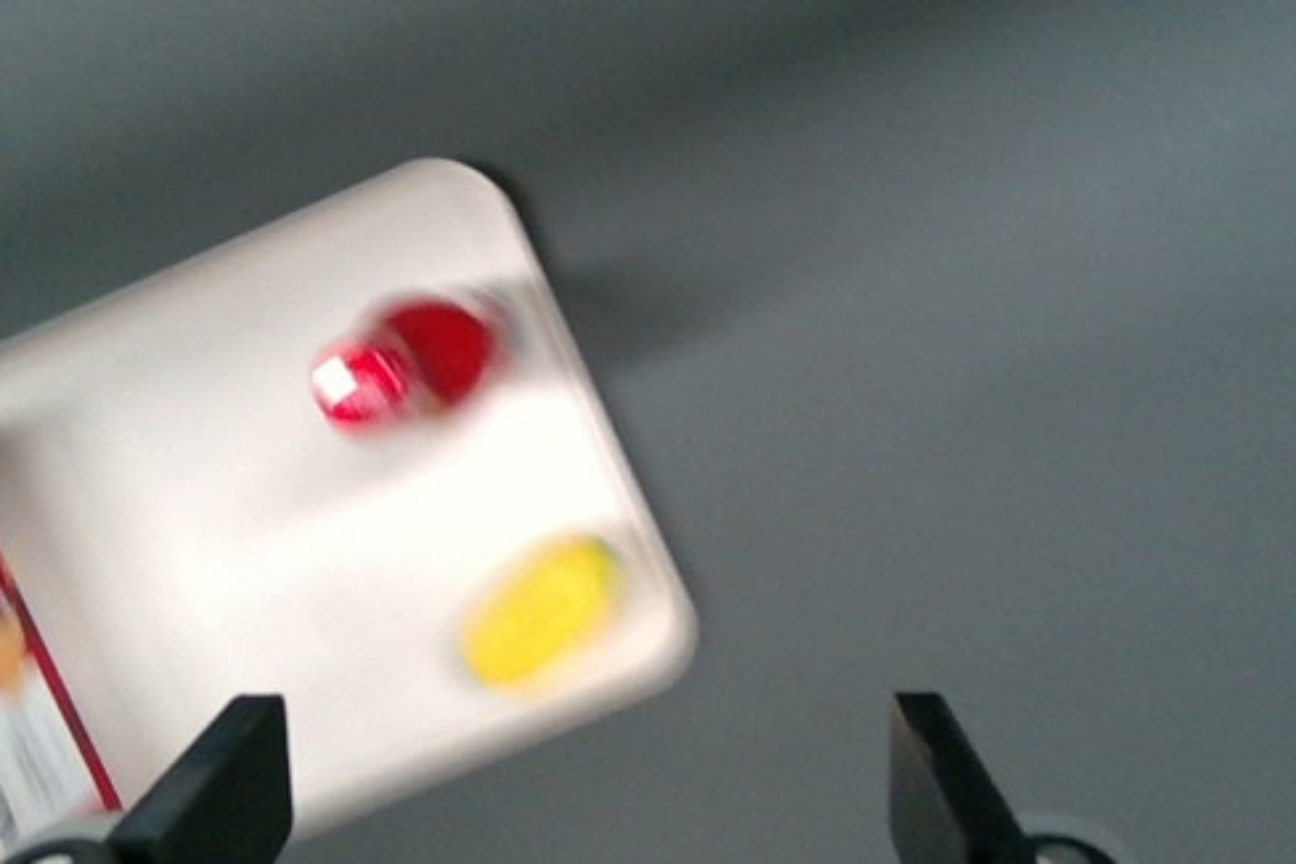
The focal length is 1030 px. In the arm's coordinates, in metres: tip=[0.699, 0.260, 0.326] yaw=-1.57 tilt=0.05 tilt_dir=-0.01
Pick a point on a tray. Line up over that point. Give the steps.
Tray: at (210, 520)
Where the gripper would land: (626, 421)
Gap right in the image ~ -0.200 m
Gap up in the image ~ -0.043 m
Image right, in the arm's axes = (cos(yaw), sin(yaw)) = (cos(-1.57), sin(-1.57)) = (0.001, -1.000)
Image up, in the arm's axes = (-sin(yaw), cos(yaw)) = (1.000, 0.001)
Move = gap right * image right + gap up * image up = -0.200 * (0.001, -1.000) + (-0.043) * (1.000, 0.001) = (-0.043, 0.200) m
Goal = tip + move = (0.699, 0.260) + (-0.043, 0.200) = (0.656, 0.460) m
Length of the move = sqrt((-0.043)**2 + 0.200**2) = 0.205 m
Lined up before the move (within 0.02 m)? 0.205 >= 0.02, so no
